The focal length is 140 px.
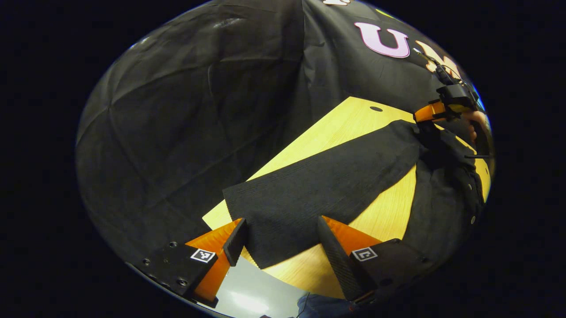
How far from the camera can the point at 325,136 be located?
293mm

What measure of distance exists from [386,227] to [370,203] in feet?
0.149

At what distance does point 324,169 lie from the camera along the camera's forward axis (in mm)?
206

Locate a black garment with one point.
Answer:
(441, 194)

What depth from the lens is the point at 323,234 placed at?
112mm

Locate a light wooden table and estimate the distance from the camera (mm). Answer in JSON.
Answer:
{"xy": [336, 123], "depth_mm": 334}

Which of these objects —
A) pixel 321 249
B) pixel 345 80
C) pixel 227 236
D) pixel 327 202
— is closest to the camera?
pixel 227 236

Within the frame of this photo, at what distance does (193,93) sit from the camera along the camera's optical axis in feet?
0.876

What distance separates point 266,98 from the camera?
0.522 metres

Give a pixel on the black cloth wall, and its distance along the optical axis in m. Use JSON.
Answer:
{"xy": [199, 111], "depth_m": 0.306}

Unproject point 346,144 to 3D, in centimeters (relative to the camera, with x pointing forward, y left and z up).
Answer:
(25.1, -12.4, 3.5)

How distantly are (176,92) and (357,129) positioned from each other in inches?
17.93

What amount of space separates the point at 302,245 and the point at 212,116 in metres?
0.404

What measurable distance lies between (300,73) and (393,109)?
57.0cm

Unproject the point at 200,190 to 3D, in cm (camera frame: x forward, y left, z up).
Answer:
(41.1, 27.9, -11.5)

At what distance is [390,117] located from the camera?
0.353 m

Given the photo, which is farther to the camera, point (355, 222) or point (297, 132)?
point (297, 132)

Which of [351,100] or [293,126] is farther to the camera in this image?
[293,126]

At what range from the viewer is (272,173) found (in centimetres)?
21.0

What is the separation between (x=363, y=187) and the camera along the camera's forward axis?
169 mm
